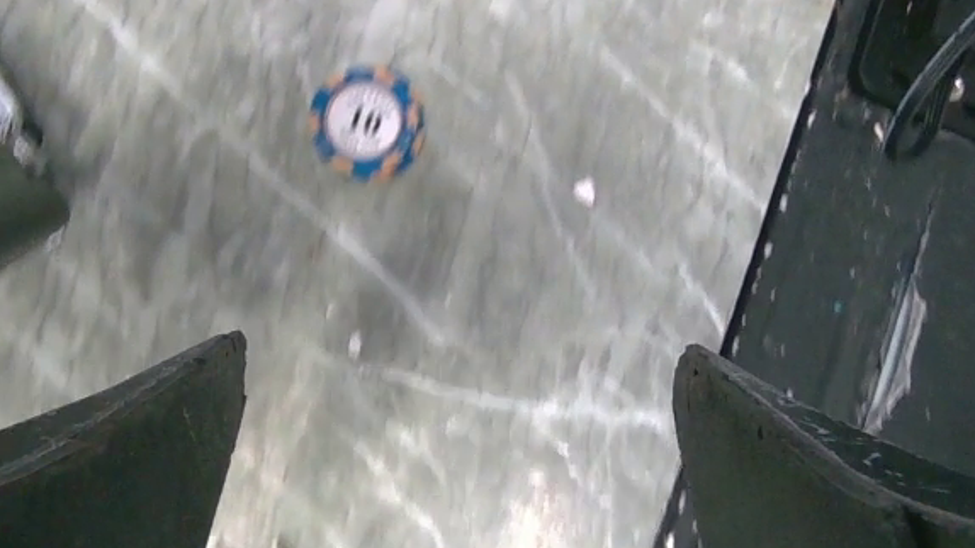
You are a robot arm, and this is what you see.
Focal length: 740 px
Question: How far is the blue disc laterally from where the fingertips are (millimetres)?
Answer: Left: 40 mm.

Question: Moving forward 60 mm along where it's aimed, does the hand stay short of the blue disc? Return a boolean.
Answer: True

